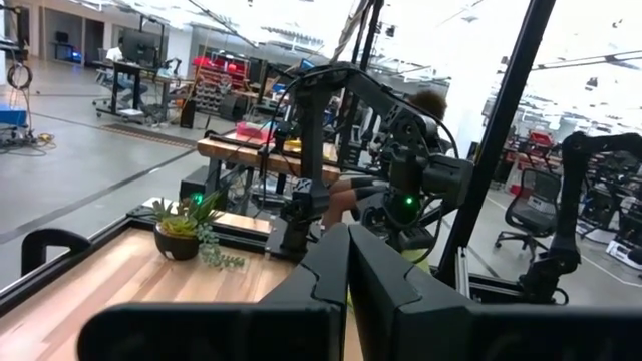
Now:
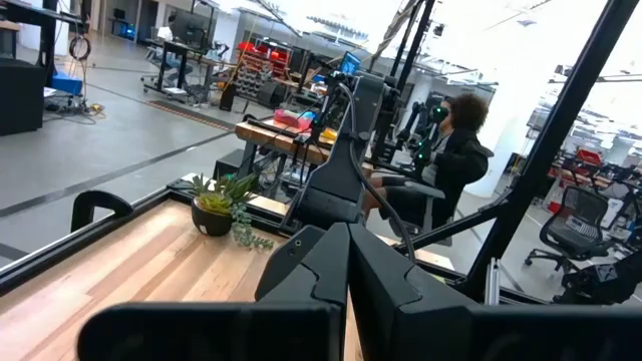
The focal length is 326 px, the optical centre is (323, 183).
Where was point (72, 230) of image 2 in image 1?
[23, 274]
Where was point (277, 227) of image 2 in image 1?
[247, 242]
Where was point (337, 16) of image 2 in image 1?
[291, 24]
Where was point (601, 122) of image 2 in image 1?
[547, 106]
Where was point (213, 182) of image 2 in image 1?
[175, 204]
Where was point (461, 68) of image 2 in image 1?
[416, 66]
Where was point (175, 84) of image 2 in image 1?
[130, 106]
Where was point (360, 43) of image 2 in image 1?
[316, 49]
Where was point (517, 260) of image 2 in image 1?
[487, 244]
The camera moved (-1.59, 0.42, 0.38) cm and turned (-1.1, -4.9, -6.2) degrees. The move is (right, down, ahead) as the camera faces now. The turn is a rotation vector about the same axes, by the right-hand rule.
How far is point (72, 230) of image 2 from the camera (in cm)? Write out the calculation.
Same point in image 1: (23, 274)
Lens distortion: small
Without the rotation = (23, 274) rotated by (1.1, 4.9, 6.2) degrees = (65, 232)
Parallax in x = 65 - 72 = -7 px, too small to triangulate
Depth ≈ 58.5 cm
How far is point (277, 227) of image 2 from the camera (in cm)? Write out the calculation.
Same point in image 1: (247, 242)
Lens distortion: small
Without the rotation = (247, 242) rotated by (1.1, 4.9, 6.2) degrees = (271, 228)
Parallax in x = 271 - 277 = -6 px, too small to triangulate
Depth ≈ 73.1 cm
